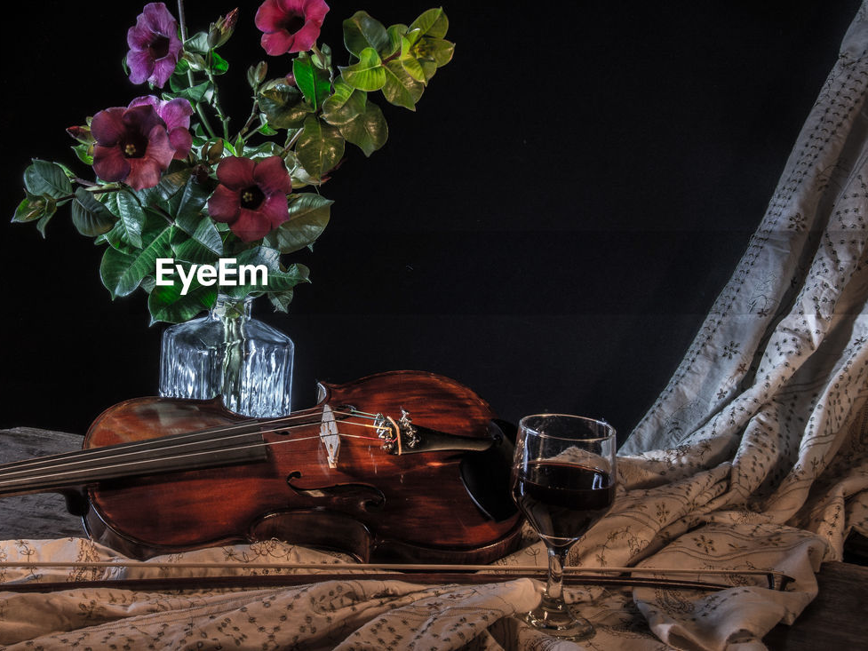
Input: Could a parallel gripper set to 2 inches close around the wine glass located at (x=562, y=499)? Answer in JSON.
Output: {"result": false}
Input: Figure out the length of the wine glass located at (x=562, y=499). (Unit: inches) A rough figure will do. Answer in JSON.
Output: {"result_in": 6}
Input: teleop here, will the clear cut-glass vase located at (x=229, y=360) fit between the pads at 9.3 inches open? Answer in JSON.
Output: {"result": true}
